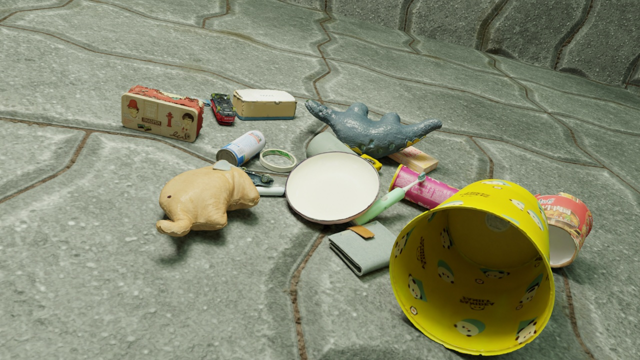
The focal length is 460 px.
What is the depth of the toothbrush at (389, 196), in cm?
94.9
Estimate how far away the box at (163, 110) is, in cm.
104.3
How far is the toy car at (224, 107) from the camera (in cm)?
118.5
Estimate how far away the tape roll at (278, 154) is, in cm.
105.4
